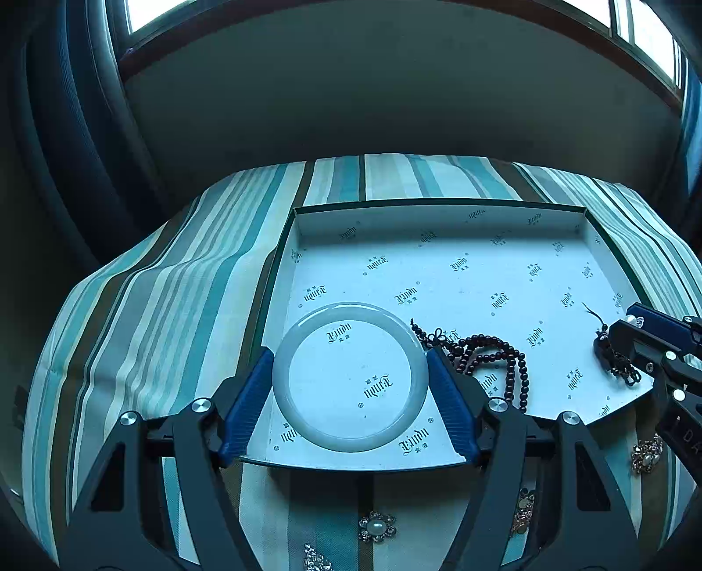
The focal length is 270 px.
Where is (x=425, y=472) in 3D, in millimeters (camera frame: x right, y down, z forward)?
(42, 108, 123)

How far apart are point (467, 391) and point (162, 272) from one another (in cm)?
30.8

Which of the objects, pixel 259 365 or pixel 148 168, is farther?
pixel 148 168

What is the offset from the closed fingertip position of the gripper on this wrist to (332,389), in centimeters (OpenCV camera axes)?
(-1.2, 3.1, 3.0)

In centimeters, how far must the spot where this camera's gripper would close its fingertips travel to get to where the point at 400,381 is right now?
4.9

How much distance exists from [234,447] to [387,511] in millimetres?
105

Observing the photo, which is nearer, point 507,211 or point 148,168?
point 507,211

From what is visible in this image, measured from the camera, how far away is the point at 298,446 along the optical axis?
0.139 m

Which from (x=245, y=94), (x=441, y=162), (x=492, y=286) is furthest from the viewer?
(x=245, y=94)

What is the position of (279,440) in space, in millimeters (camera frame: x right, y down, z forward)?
(-44, 95, 141)

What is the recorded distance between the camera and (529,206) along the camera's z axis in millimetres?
222

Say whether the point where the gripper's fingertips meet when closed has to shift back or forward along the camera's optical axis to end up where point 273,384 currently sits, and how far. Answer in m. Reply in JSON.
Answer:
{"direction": "back", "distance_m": 0.021}

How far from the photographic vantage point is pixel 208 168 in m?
0.622

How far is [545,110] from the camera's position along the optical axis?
0.459 meters

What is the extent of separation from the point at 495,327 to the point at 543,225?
0.150m

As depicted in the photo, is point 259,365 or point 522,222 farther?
point 522,222

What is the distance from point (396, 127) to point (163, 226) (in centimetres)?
54.7

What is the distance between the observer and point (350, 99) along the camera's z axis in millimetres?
510

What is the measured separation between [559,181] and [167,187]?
98.4cm

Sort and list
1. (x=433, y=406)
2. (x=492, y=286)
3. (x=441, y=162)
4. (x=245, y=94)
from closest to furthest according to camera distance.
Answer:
1. (x=433, y=406)
2. (x=492, y=286)
3. (x=441, y=162)
4. (x=245, y=94)

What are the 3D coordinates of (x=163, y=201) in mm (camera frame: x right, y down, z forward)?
(-551, -244, 624)

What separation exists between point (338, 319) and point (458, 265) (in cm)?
14.1

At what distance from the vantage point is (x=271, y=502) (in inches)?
4.59

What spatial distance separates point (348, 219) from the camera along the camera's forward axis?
9.60 inches

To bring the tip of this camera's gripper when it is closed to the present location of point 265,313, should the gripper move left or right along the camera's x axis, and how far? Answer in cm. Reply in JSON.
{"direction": "left", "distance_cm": 5.7}

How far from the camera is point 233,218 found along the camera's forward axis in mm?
335

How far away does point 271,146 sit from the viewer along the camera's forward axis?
0.594 metres
